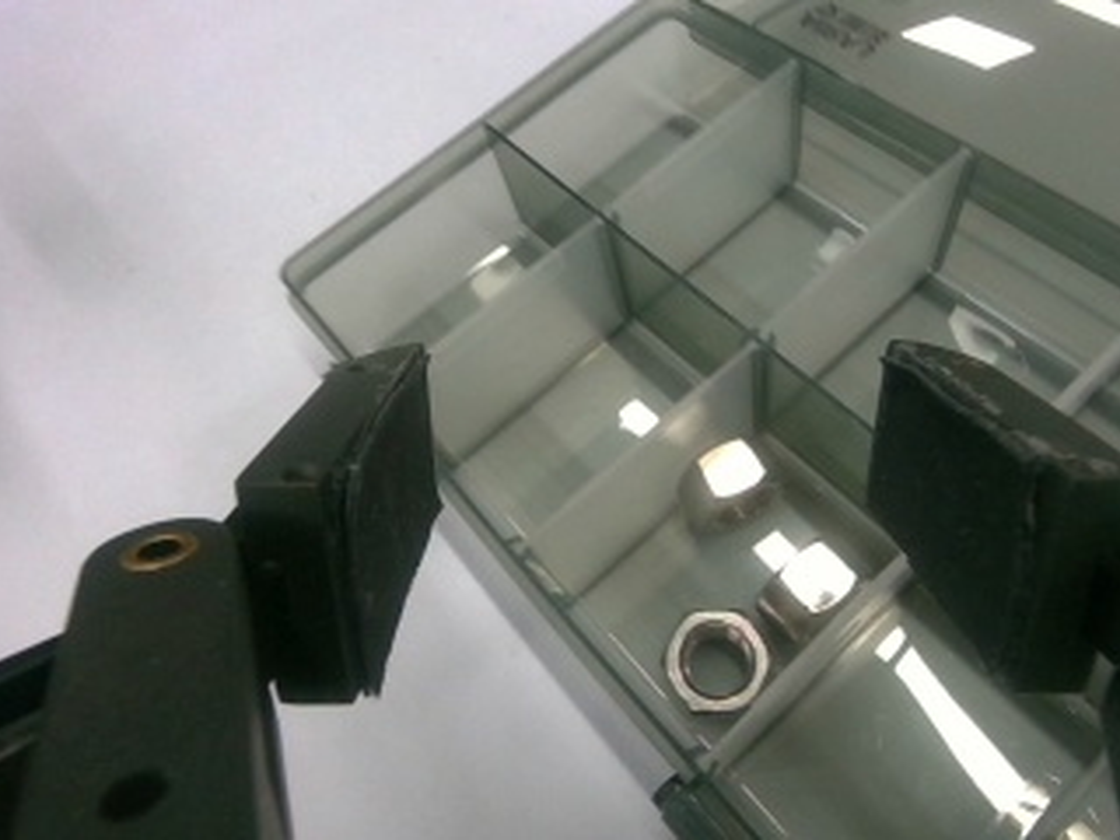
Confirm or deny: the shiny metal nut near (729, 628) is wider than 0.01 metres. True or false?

true

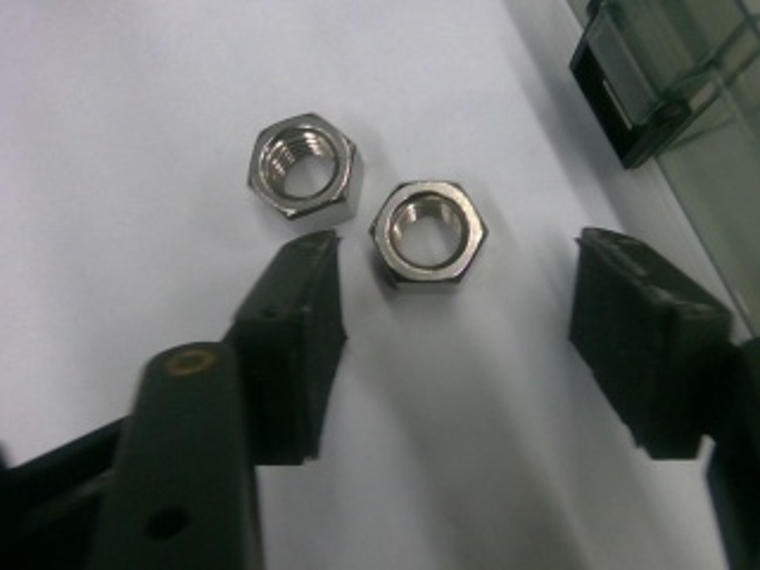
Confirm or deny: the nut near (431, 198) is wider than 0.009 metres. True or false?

true

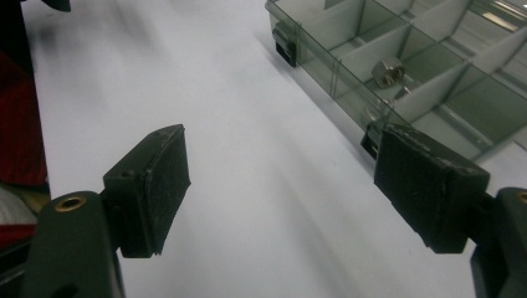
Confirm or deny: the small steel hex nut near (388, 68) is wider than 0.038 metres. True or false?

false

